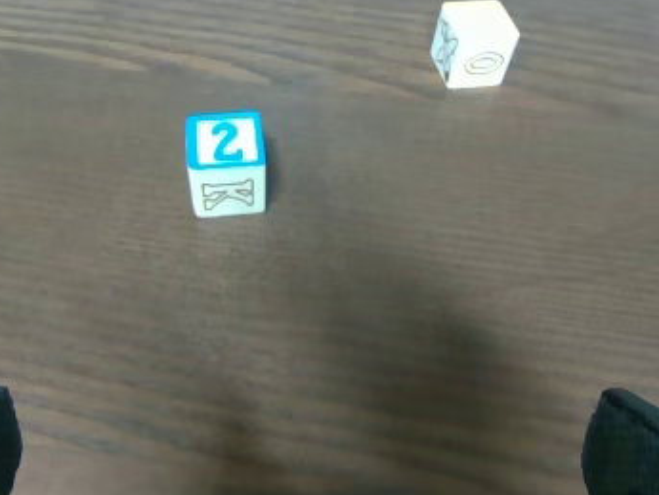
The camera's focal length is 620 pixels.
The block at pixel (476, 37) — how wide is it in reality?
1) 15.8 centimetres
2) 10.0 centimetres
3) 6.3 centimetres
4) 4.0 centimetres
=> 4)
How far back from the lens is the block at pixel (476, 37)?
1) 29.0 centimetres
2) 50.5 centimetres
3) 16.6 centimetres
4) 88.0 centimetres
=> 1)
